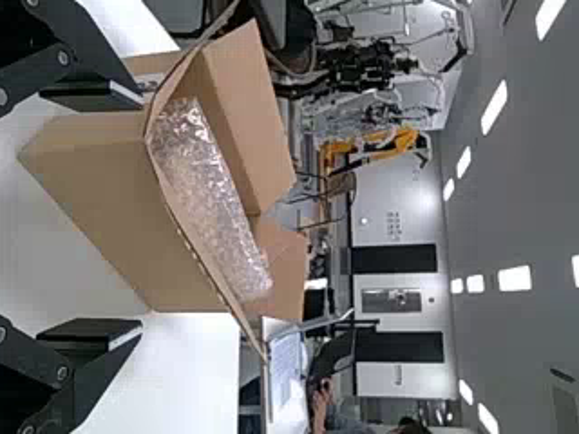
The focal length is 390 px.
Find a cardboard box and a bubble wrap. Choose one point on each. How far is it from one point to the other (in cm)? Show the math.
Cardboard box: pixel (87, 156), depth ≈ 29.1 cm
Bubble wrap: pixel (185, 150), depth ≈ 29.0 cm
Offset in the image plane ≈ 7.4 cm
Depth offset = 29.1 − 29.0 = 0.1 cm
Total distance = √(offset in the image plane² + depth offset²) = √(7.4² + 0.1²) = 7.4 cm
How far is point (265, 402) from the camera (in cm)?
112.7
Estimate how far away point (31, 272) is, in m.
0.32
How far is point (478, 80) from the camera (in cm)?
613.0
